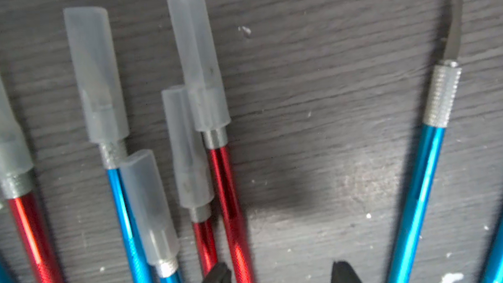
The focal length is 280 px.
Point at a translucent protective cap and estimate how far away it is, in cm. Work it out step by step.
Location: (185, 3)
Edge pixels: (181, 65), (216, 57)
Span in pixels = √((216 - 181)² + (65 - 57)²) = 36 px
Real span ≈ 1.1 cm
Depth = focal length · real span / span in pixels = 280 · 1.1 / 36 = 8.6 cm
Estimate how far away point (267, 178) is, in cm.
10.9
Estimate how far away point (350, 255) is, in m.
0.119
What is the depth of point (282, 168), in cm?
10.8
